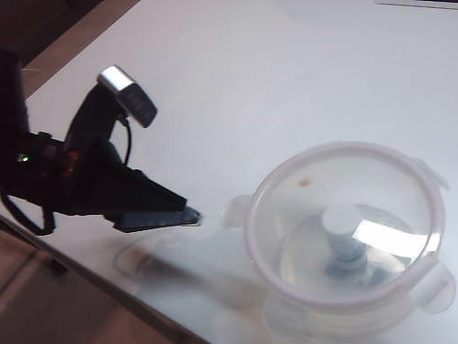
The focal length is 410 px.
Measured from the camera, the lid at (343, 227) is 34.2 cm away.
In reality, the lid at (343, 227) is 15.4 cm wide.
